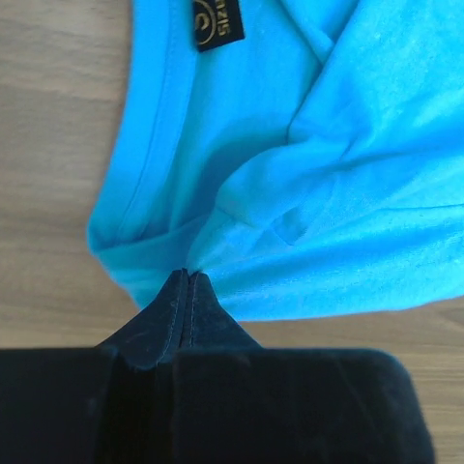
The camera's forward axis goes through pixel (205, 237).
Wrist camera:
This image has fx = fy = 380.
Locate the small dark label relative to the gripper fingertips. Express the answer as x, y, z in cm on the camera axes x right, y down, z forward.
[1.0, -8.7, -2.2]
